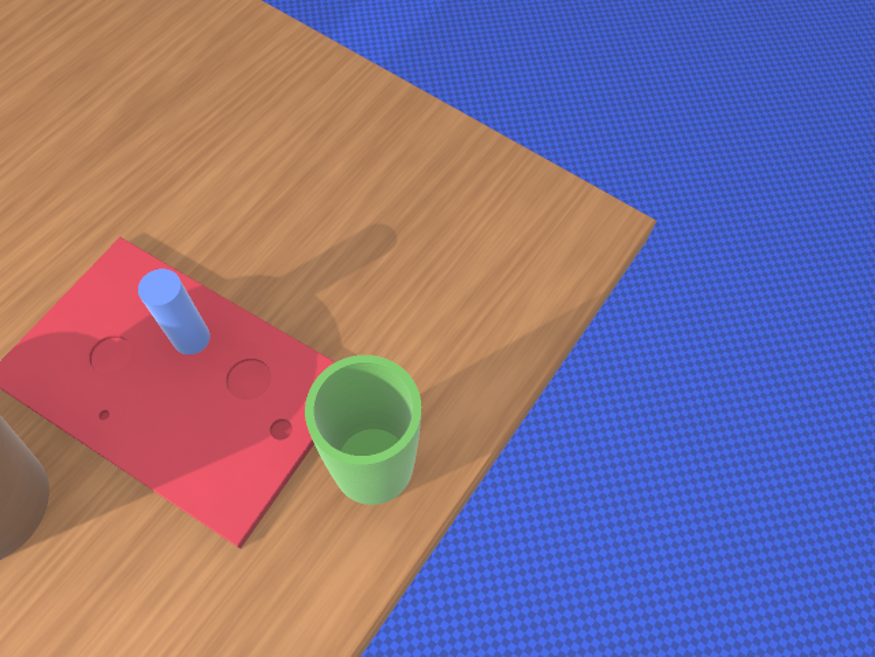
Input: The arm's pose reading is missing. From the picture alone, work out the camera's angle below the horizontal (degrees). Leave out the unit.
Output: 64
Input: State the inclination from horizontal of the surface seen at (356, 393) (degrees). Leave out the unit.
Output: 88
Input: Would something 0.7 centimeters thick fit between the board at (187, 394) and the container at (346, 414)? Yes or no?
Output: yes
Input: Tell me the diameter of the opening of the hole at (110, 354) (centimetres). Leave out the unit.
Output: 2.3
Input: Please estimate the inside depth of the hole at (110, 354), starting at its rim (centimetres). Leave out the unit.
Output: 0.3
